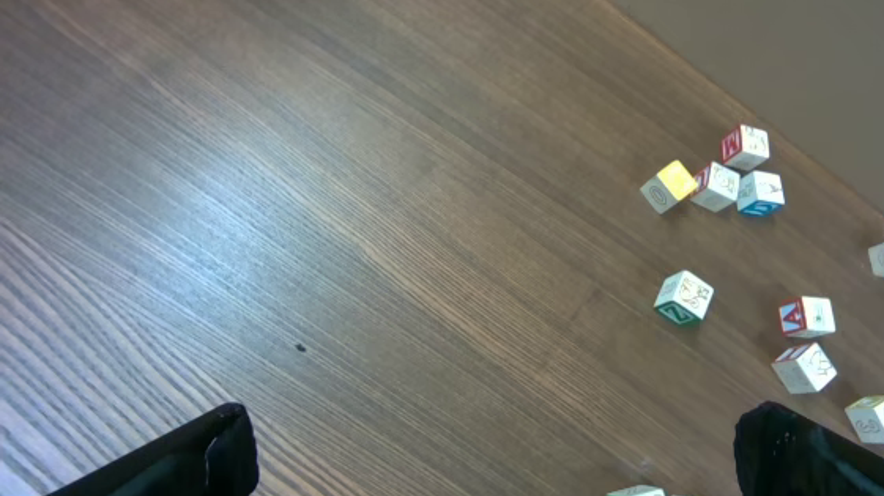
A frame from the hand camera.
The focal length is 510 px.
Q1. Suppose wrapping paper unrolled sideways across the frame reached the white cube at pixel <876, 414> first and the green-faced cube at pixel <687, 293> second. Which edge, right or left, did it start at?
A1. right

Q2. To widen the gap between the green-faced cube at pixel <687, 293> and the white cube at pixel <876, 414>, which way in the picture should the green-faced cube at pixel <687, 293> be slid, left or right?
A2. left

